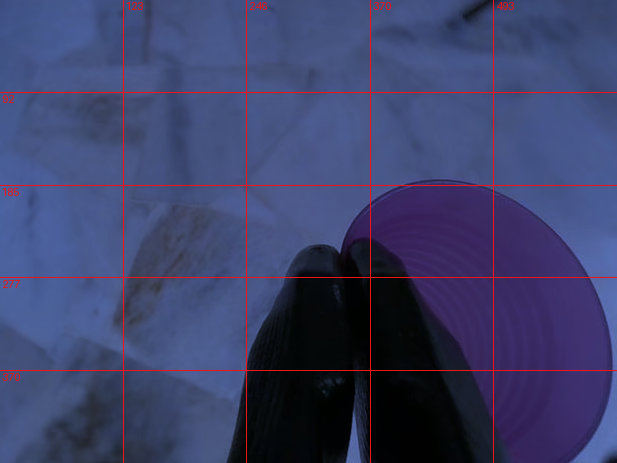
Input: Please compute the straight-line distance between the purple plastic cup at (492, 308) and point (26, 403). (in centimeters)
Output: 96.8 centimeters
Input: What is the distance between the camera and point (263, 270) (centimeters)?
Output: 74.2 centimeters
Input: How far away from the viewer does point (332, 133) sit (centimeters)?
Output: 79.7 centimeters
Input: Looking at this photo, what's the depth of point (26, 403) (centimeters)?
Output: 78.3 centimeters
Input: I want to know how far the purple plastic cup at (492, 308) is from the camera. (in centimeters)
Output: 12.4 centimeters
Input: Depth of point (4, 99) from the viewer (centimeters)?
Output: 93.1 centimeters
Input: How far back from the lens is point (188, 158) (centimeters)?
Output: 82.5 centimeters
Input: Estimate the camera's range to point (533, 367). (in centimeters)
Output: 10.9 centimeters
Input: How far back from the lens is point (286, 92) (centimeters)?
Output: 82.6 centimeters
